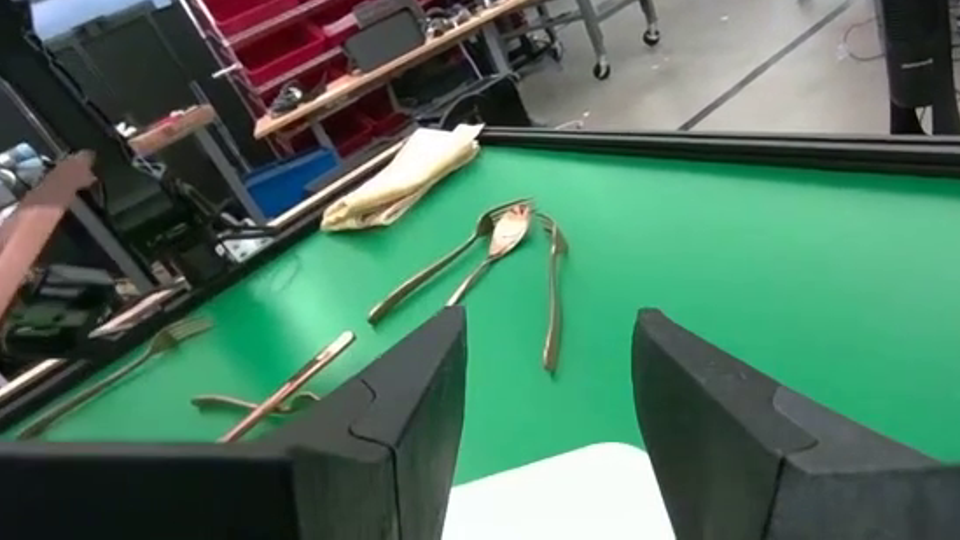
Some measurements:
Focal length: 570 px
If the image were flipped horizontally, which would be further left, the spoon seen at (511, 228) or the thin copper handle seen at (340, 345)?
the spoon
Suppose a haze effect is added that grows stronger toward the top of the picture; which of the thin copper handle seen at (340, 345) or the spoon seen at (511, 228) looks hazier?
the spoon
To keep a tool well away from the thin copper handle seen at (340, 345), on which side of the spoon seen at (511, 228) should it wait, left or right in the image?
right
